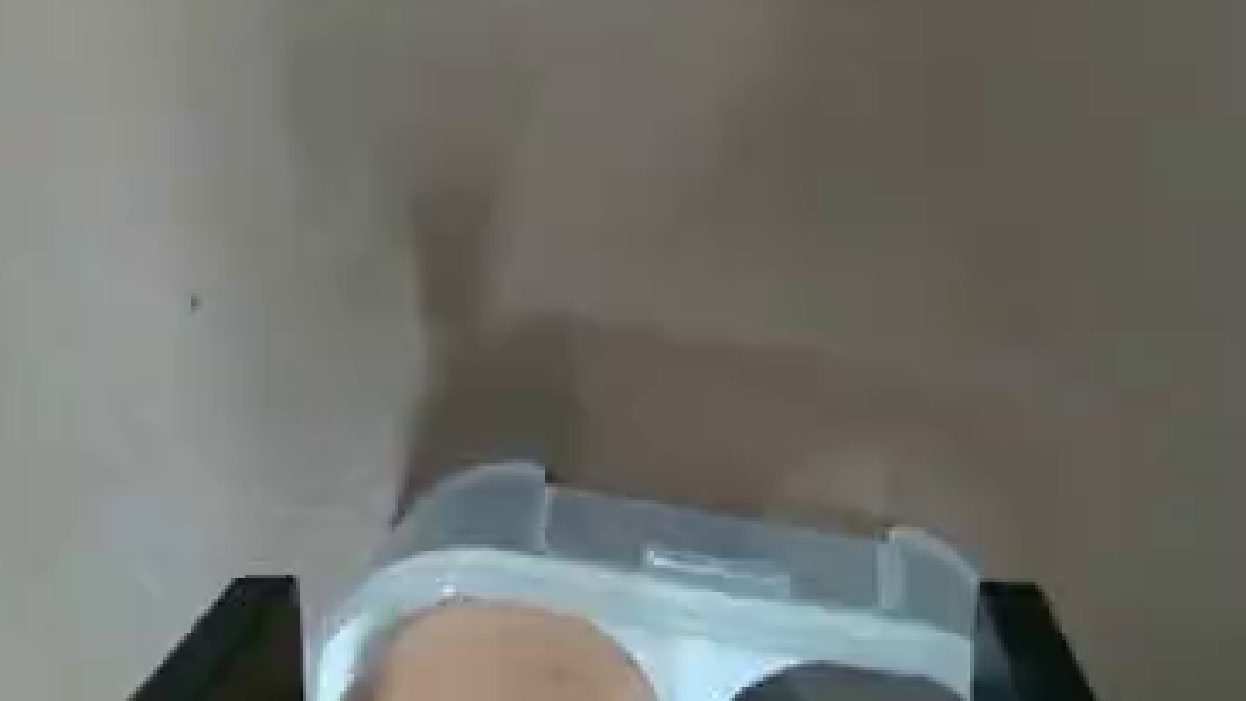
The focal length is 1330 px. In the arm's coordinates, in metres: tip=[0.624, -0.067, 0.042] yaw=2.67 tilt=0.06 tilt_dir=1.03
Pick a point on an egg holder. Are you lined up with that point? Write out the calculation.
Egg holder: at (672, 542)
Where the gripper would land: (653, 551)
Offset right in the image ~ 0.002 m
Offset up in the image ~ -0.004 m
Image right, in the arm's axes = (cos(yaw), sin(yaw)) = (cos(2.67), sin(2.67)) = (-0.891, 0.454)
Image up, in the arm's axes = (-sin(yaw), cos(yaw)) = (-0.454, -0.891)
Move = offset right * image right + offset up * image up = 0.002 * (-0.891, 0.454) + (-0.004) * (-0.454, -0.891) = (0.000, 0.004) m
New position = tip + move = (0.624, -0.067) + (0.000, 0.004) = (0.624, -0.063) m
Distance to move = sqrt(0.000**2 + 0.004**2) = 0.004 m
Lined up (within 0.02 m)? 0.004 < 0.02, so yes
